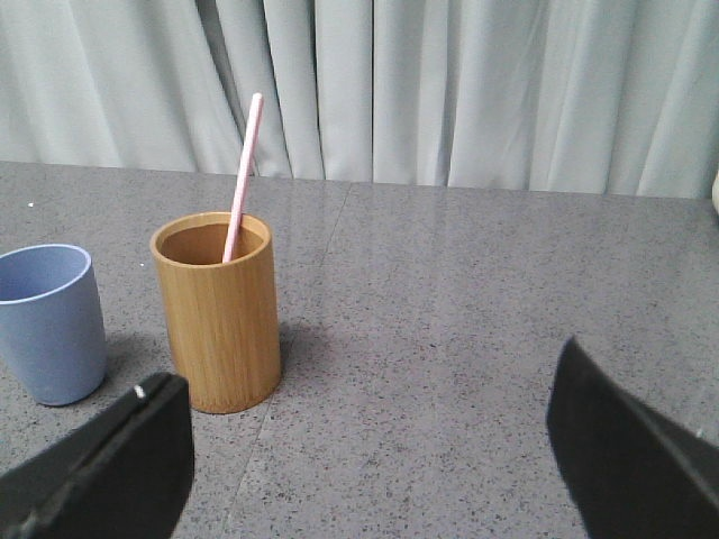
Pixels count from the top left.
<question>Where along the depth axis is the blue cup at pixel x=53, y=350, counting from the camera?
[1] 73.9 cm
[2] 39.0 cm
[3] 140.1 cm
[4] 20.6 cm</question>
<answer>[2] 39.0 cm</answer>
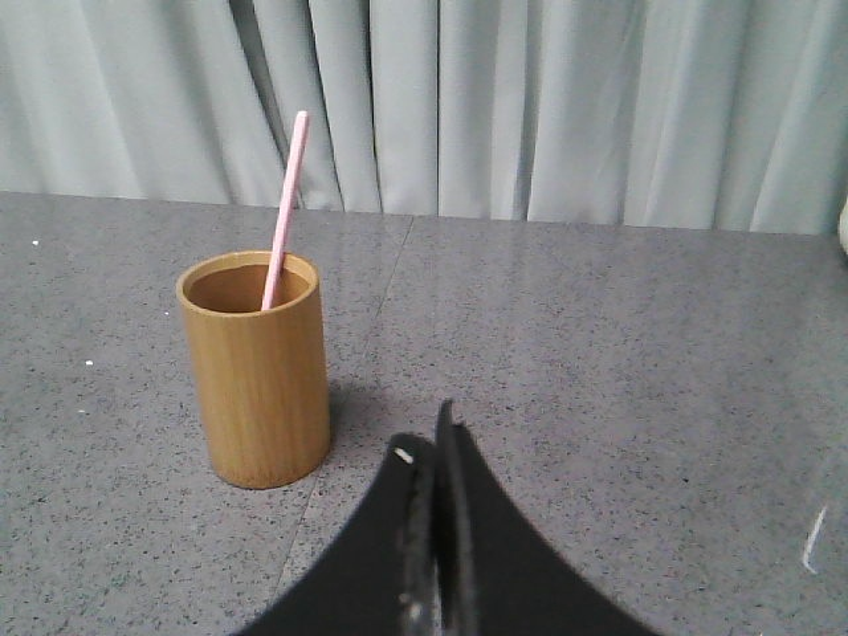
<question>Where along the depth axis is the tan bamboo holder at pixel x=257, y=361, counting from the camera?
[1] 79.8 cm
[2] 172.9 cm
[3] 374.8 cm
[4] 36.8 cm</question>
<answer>[4] 36.8 cm</answer>
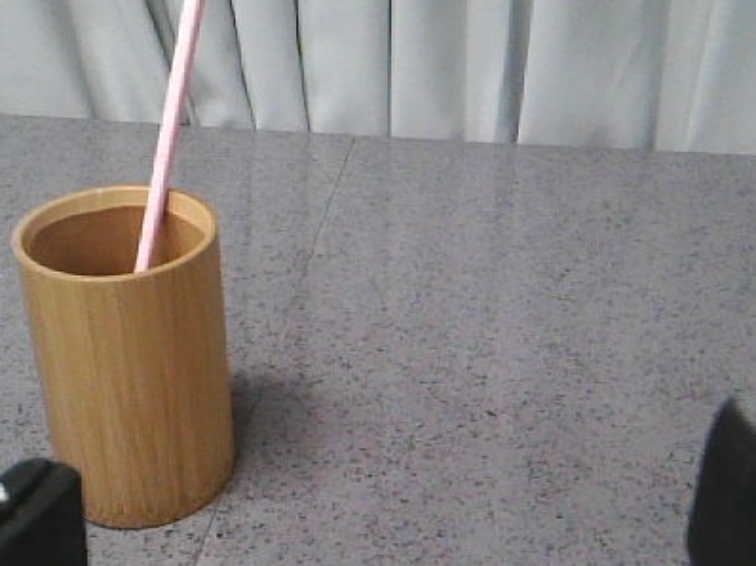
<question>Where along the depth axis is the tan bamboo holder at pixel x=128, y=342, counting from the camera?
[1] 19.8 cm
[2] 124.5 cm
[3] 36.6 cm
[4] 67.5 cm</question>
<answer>[3] 36.6 cm</answer>
